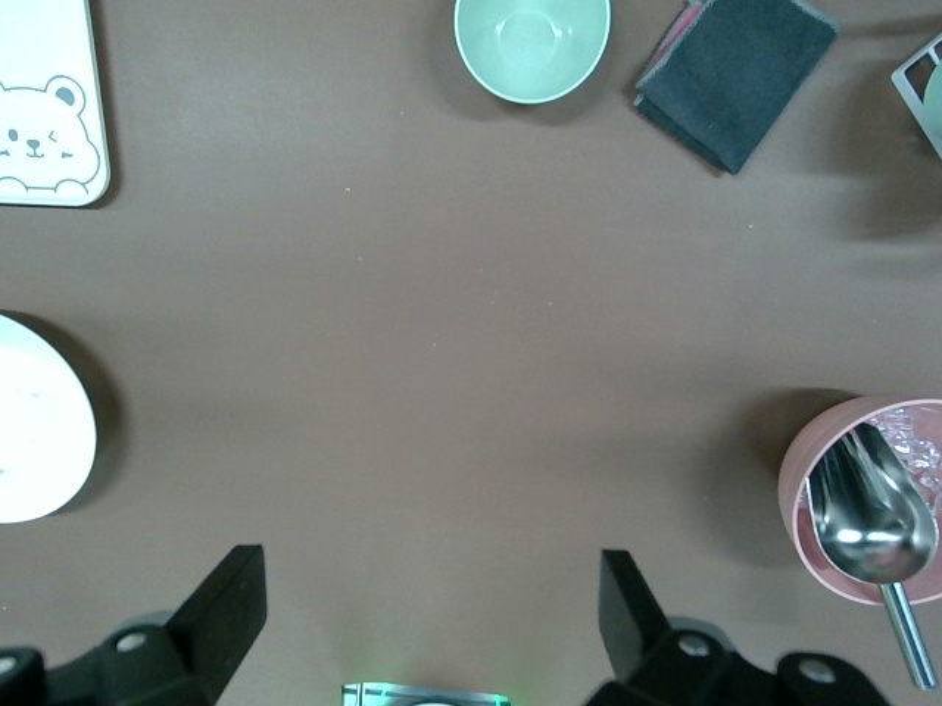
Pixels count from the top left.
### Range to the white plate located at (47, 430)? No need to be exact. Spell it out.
fifty-eight centimetres

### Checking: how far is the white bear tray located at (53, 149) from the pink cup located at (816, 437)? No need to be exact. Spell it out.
seventy-three centimetres

